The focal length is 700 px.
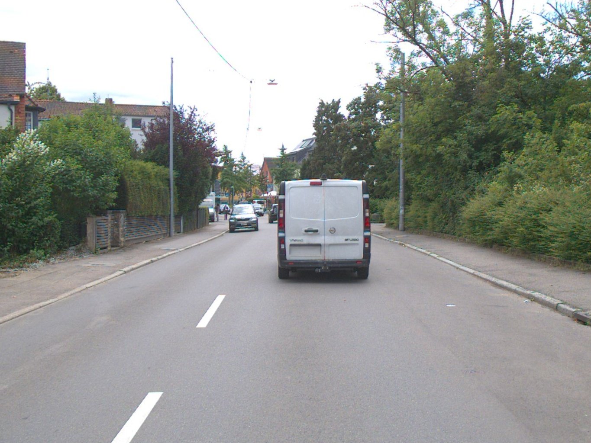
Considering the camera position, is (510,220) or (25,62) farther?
(25,62)

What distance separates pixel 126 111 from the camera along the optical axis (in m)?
61.4

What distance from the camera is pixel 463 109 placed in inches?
1064

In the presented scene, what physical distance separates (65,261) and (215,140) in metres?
20.7

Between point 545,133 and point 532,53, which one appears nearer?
point 545,133

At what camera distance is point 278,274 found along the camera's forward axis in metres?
15.4

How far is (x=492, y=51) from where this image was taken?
90.6ft

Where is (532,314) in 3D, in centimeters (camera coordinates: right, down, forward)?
(352, 131, 1031)

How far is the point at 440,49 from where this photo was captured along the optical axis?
96.5ft

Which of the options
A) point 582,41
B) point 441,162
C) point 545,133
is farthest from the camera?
point 441,162

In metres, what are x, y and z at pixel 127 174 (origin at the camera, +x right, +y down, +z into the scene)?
(-6.06, -1.64, 25.43)

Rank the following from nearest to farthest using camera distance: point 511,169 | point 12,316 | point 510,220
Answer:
point 12,316
point 510,220
point 511,169

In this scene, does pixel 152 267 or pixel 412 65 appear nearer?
pixel 152 267

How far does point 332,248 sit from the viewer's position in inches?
520

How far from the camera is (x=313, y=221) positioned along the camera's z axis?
43.3ft

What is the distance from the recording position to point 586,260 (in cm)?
1447

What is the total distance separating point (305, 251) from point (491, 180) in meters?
13.0

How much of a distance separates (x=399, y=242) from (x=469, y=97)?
621 cm

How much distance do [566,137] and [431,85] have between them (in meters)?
8.23

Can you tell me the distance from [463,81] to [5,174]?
57.0ft

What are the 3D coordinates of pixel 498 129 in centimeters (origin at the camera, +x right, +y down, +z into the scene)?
(732, -316, 2497)

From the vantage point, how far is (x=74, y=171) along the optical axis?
20.6 meters

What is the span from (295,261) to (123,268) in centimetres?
629
